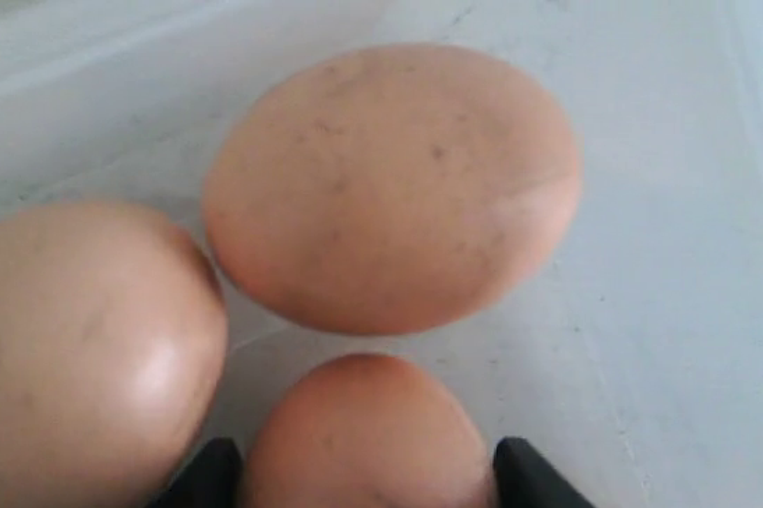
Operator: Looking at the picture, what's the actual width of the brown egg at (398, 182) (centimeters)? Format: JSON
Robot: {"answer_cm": 5.1}
